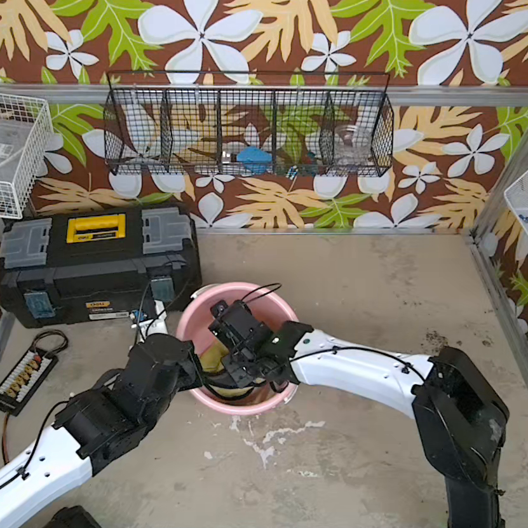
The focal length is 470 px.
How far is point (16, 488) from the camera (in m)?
0.465
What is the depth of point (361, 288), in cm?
112.5
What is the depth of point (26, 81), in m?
0.948
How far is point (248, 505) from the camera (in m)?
0.817
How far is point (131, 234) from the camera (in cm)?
97.8
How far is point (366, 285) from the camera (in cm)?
112.6
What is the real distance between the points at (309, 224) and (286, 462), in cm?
64.6
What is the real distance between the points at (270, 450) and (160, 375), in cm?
40.8
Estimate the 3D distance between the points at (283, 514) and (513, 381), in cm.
55.5
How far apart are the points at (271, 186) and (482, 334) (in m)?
0.595
